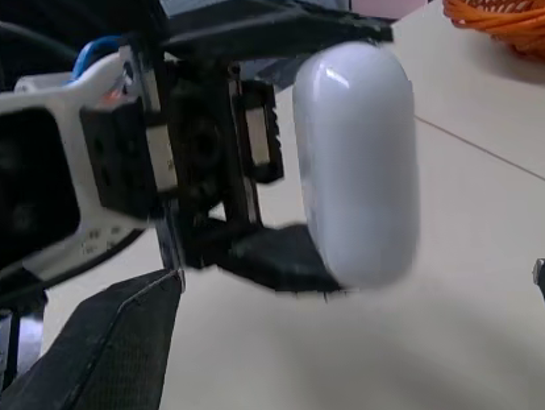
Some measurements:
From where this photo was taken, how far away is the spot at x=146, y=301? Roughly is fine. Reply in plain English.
In this image, the depth of the spot at x=146, y=301 is roughly 8 centimetres.
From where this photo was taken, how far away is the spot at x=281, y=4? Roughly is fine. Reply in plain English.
In this image, the depth of the spot at x=281, y=4 is roughly 14 centimetres.
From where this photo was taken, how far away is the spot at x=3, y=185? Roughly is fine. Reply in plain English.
In this image, the depth of the spot at x=3, y=185 is roughly 14 centimetres.
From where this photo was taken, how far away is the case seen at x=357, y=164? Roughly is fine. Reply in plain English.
In this image, the depth of the case seen at x=357, y=164 is roughly 9 centimetres.
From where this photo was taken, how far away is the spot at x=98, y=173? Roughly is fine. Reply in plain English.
In this image, the depth of the spot at x=98, y=173 is roughly 16 centimetres.
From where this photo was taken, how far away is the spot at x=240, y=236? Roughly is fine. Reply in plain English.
In this image, the depth of the spot at x=240, y=236 is roughly 17 centimetres.
